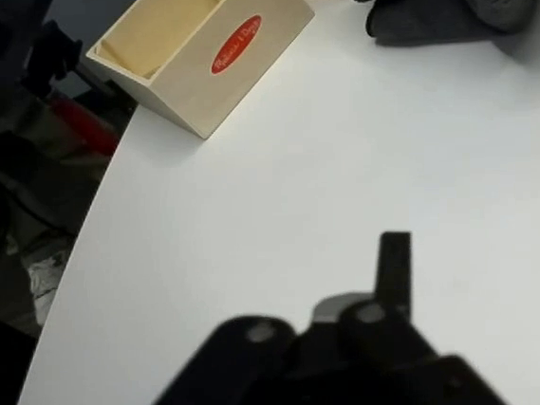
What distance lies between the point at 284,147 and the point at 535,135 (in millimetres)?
182

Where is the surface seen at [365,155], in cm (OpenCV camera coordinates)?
(5.8, -2.9, 41.9)

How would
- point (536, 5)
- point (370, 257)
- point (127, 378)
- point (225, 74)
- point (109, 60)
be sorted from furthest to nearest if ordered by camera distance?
point (109, 60), point (225, 74), point (127, 378), point (536, 5), point (370, 257)

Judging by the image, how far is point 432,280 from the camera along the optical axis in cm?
33.6

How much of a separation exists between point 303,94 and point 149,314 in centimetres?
18.1

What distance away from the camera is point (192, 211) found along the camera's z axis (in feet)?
1.634

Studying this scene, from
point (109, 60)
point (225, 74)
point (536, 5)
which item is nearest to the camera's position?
point (536, 5)

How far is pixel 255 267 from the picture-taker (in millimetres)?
422

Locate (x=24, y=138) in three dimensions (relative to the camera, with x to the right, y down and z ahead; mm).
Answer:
(-636, -172, 1996)

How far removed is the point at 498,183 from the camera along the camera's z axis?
342 mm

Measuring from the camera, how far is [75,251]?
563 mm

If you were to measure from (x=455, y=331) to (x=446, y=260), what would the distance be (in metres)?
0.040

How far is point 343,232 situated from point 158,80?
0.638 ft

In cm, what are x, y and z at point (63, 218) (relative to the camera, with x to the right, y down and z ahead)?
(-56.1, 4.4, 207.8)

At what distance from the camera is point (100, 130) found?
2.495 feet

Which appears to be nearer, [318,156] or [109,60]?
[318,156]

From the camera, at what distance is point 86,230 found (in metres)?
0.570

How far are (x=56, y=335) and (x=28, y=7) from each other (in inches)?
12.15

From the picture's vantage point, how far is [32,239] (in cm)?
216.3

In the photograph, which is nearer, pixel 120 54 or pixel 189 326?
pixel 189 326

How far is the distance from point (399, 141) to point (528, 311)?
147mm

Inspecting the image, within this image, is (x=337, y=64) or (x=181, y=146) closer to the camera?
(x=337, y=64)

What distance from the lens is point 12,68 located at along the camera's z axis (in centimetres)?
61.5
